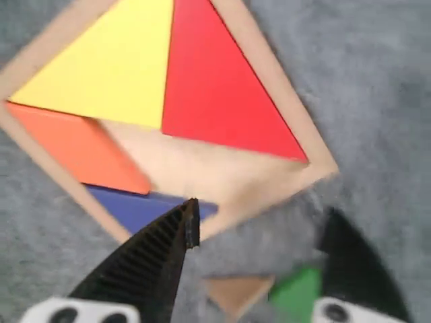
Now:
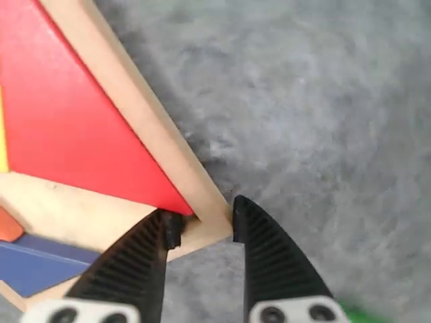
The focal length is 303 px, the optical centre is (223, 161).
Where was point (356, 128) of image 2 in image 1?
[404, 117]
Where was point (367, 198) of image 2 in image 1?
[386, 175]
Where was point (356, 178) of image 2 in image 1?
[386, 157]
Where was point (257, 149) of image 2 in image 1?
[330, 109]
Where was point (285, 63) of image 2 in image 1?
[384, 49]
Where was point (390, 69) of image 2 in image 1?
out of view
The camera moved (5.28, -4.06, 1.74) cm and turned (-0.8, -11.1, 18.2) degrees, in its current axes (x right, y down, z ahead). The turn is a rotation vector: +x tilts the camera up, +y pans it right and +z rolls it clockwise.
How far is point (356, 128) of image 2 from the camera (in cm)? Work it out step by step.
Same point in image 1: (404, 117)
Lens distortion: small
With the camera's turn undone = (404, 117) rotated by (0.8, 11.1, -18.2) degrees = (466, 33)
Disparity in x = 466 - 356 = 110 px
Pixels from centre = 466 - 223 = 243 px
Depth = (focal length * move right - pixels from centre * move ahead) / disparity = (303 * 5.28 - 243 * 1.74) / 110 = (1599.84 - 422.82) / 110 = 1177.02 / 110 = 10.7 cm
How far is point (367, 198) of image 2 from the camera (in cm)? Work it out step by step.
Same point in image 1: (386, 175)
Lens distortion: small
With the camera's turn undone = (386, 175) rotated by (0.8, 11.1, -18.2) degrees = (466, 104)
Disparity in x = 466 - 367 = 99 px
Pixels from centre = 466 - 223 = 243 px
Depth = (focal length * move right - pixels from centre * move ahead) / disparity = (303 * 5.28 - 243 * 1.74) / 99 = (1599.84 - 422.82) / 99 = 1177.02 / 99 = 11.9 cm
